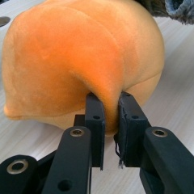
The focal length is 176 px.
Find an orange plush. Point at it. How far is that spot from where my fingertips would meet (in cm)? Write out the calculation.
Where the fingertips would meet: at (107, 108), depth ≈ 11.4 cm
Orange plush: at (83, 60), depth ≈ 8.3 cm
Forward = object depth - fingertip depth = 8.3 - 11.4 = -3.1 cm
Right of the fingertips ≈ -1.4 cm
Down from the fingertips ≈ -2.5 cm
Total distance = √(forward² + right² + down²) = √((-3.1)² + (-1.4)² + (-2.5)²) = 4.2 cm
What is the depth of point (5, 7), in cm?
40.6
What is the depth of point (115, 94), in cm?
8.3
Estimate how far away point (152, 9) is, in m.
0.158
